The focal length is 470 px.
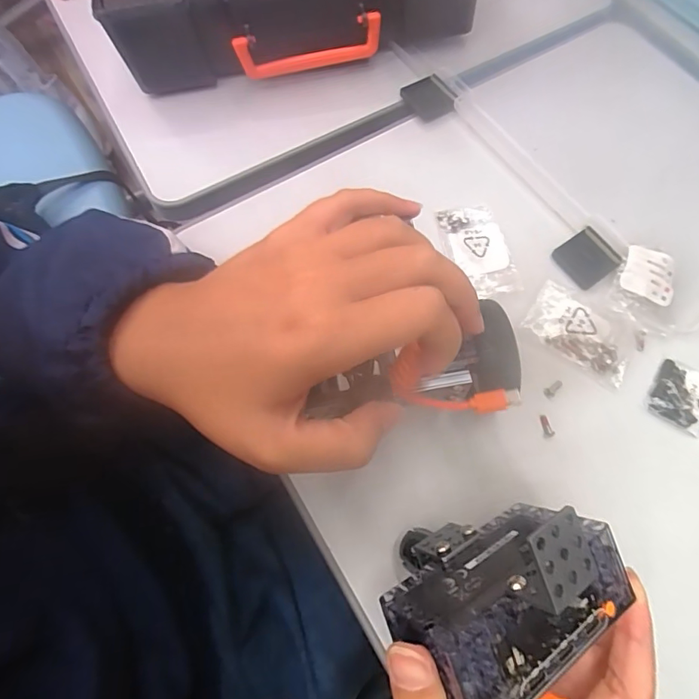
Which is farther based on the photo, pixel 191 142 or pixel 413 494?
pixel 191 142

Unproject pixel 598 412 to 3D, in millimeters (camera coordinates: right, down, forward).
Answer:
(164, 40, 302)

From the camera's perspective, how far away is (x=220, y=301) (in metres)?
0.197

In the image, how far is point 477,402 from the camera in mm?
249

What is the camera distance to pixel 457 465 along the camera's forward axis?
0.990 ft

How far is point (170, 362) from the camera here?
198 millimetres

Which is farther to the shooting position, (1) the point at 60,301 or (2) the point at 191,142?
(2) the point at 191,142

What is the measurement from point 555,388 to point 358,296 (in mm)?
192

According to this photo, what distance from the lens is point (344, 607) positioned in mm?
399

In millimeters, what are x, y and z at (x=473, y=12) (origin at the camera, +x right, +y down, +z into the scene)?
(108, -295, 371)

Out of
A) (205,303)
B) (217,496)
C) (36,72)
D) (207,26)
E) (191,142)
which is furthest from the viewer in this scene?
(36,72)

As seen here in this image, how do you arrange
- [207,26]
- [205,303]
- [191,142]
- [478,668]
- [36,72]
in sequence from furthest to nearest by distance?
1. [36,72]
2. [191,142]
3. [207,26]
4. [205,303]
5. [478,668]

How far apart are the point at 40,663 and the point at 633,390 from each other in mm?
357

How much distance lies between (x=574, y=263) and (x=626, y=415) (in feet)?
0.371

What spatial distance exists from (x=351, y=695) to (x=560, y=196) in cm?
41.0

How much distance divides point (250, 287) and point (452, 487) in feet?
0.614

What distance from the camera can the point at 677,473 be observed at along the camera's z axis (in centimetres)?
28.7

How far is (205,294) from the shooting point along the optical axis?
20.2 centimetres

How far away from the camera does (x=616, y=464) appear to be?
0.291 m

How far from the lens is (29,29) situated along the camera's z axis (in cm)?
117.4

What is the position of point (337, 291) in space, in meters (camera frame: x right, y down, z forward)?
(-0.004, -0.023, 0.176)

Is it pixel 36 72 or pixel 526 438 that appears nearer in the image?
pixel 526 438

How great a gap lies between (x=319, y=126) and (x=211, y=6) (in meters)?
0.114
